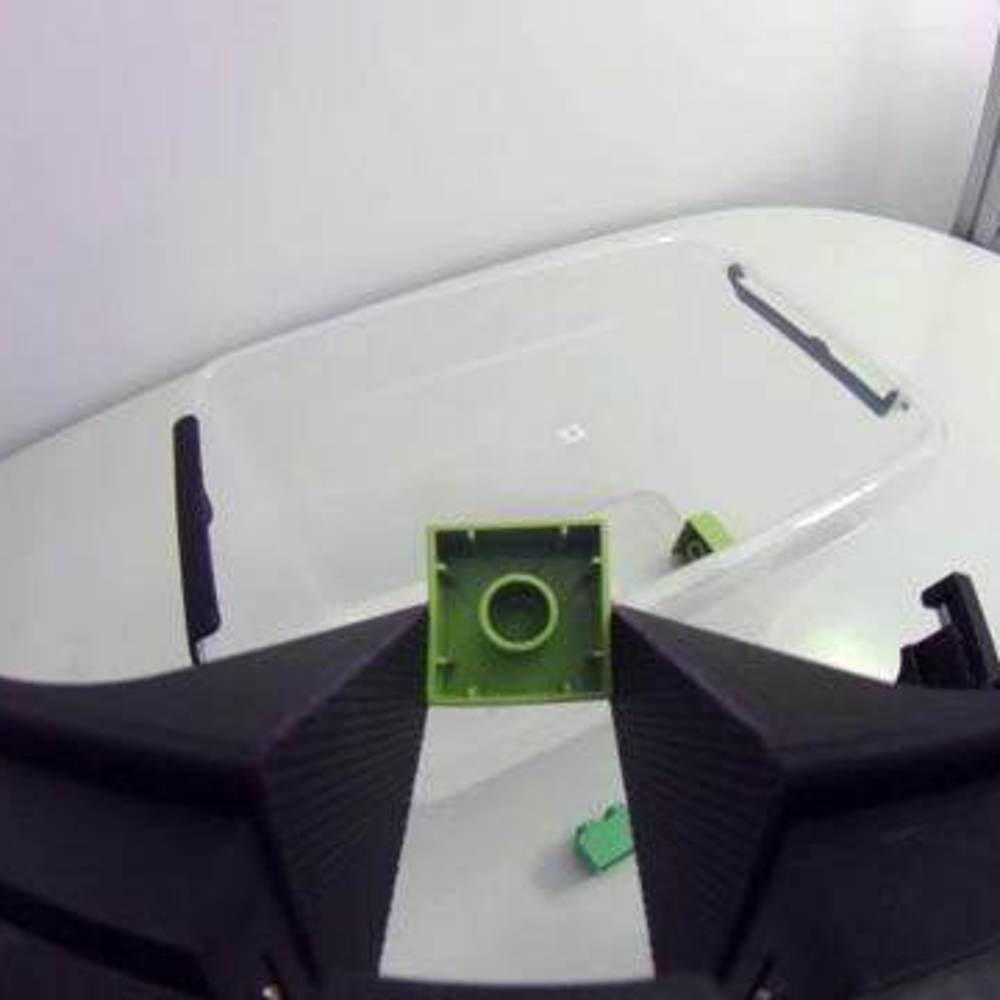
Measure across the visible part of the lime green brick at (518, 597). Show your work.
Real size: about 3.1 cm
Edge pixels: (518, 523), (518, 701)
Apparent size = 701 - 523 = 178 px
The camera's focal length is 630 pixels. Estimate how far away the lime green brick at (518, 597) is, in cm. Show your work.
Depth = focal length * real size / apparent size = 630 * 3.1 / 178 = 11.0 cm
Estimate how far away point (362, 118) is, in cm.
50.0
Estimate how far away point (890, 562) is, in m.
0.371
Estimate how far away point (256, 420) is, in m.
0.275
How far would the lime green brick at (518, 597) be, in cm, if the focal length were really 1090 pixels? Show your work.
Depth = focal length * real size / apparent size = 1090 * 3.1 / 178 = 19.0 cm
